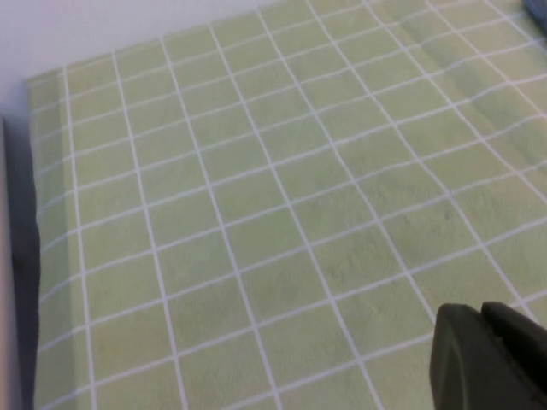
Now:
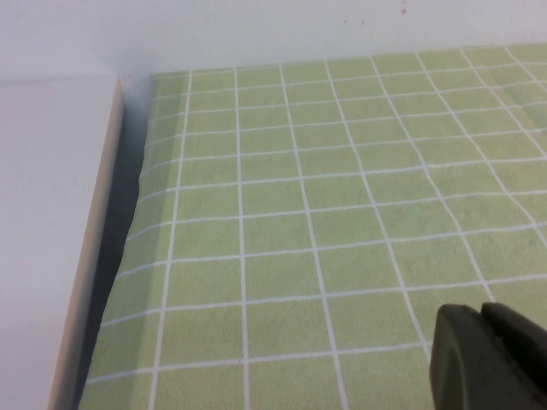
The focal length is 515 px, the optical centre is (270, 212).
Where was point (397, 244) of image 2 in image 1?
[317, 248]
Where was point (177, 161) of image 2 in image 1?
[71, 192]
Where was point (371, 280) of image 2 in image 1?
[298, 297]
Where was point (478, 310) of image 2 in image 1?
on the gripper
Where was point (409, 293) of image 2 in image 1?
[338, 303]
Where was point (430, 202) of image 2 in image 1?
[343, 187]
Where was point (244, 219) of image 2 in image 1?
[158, 252]
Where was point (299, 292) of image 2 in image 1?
[229, 329]
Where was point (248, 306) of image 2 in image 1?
[179, 359]
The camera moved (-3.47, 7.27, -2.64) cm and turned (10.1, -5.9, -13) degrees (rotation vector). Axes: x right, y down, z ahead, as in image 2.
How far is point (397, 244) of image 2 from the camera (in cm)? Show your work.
Same point in image 1: (317, 248)
Lens distortion: small
Corrected for the turn = (317, 248) rotated by (-10.1, 5.9, 13) degrees = (353, 358)
Parallax in y = 358 - 244 = 114 px
Pixels from centre = 358 - 212 = 146 px
Depth = (focal length * move down - pixels from centre * move ahead) / parallax = (515 * 7.27 - 146 * (-2.64)) / 114 = (3744.05 - (-385.44)) / 114 = 4129.49 / 114 = 36.2 cm
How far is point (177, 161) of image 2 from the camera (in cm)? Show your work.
Same point in image 1: (71, 192)
Lens distortion: small
Corrected for the turn = (71, 192) rotated by (-10.1, 5.9, 13) degrees = (128, 244)
Parallax in y = 244 - 161 = 83 px
Pixels from centre = 244 - 212 = 32 px
Depth = (focal length * move down - pixels from centre * move ahead) / parallax = (515 * 7.27 - 32 * (-2.64)) / 83 = (3744.05 - (-84.48)) / 83 = 3828.53 / 83 = 46.1 cm
